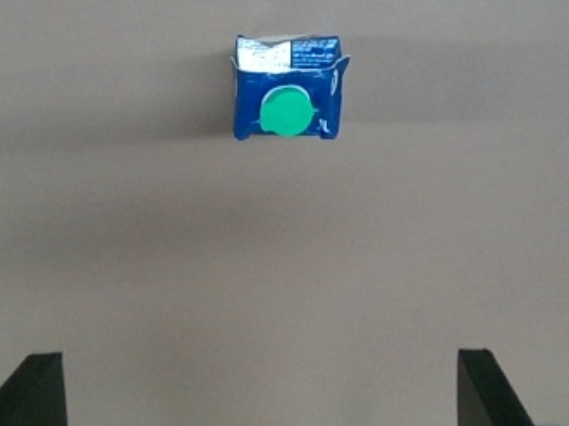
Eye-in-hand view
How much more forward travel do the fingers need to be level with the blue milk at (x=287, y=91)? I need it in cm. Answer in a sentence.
Ignoring sideways offset, the blue milk at (x=287, y=91) is ahead of the fingertips along the approach axis by 26.2 cm.
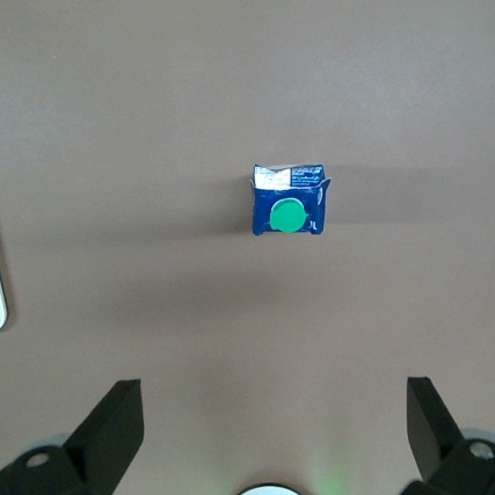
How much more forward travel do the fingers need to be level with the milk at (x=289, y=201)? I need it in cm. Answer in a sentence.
Ignoring sideways offset, the milk at (x=289, y=201) is ahead of the fingertips along the approach axis by 26.4 cm.
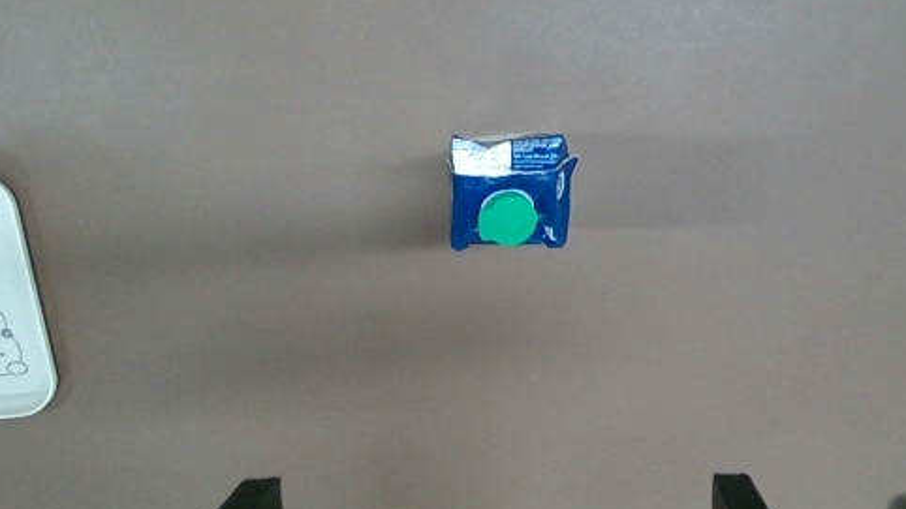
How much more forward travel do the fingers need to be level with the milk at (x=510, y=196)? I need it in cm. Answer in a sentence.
Ignoring sideways offset, the milk at (x=510, y=196) is ahead of the fingertips along the approach axis by 26.0 cm.
